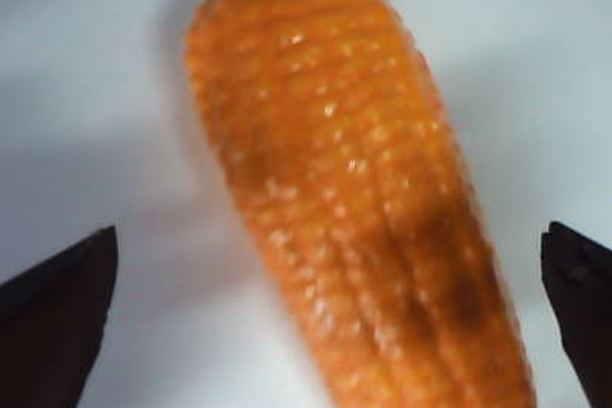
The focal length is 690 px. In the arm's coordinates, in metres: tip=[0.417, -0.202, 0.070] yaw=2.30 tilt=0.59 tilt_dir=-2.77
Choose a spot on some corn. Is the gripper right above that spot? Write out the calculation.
Corn: pixel (353, 230)
Spot straight below the gripper: (332, 248)
Offset right in the image ≈ 0.003 m
Offset up in the image ≈ 0.004 m
Image right, in the arm's axes = (cos(yaw), sin(yaw)) = (cos(2.30), sin(2.30)) = (-0.666, 0.746)
Image up, in the arm's axes = (-sin(yaw), cos(yaw)) = (-0.746, -0.666)
Move = offset right × image right + offset up × image up = 0.003 × (-0.666, 0.746) + 0.004 × (-0.746, -0.666) = (-0.005, 0.000) m
Goal = tip + move = (0.417, -0.202) + (-0.005, 0.000) = (0.412, -0.202) m
Distance to move = √((-0.005)² + 0.000²) = 0.005 m
Lined up (within 0.02 m)? 0.005 < 0.02, so yes
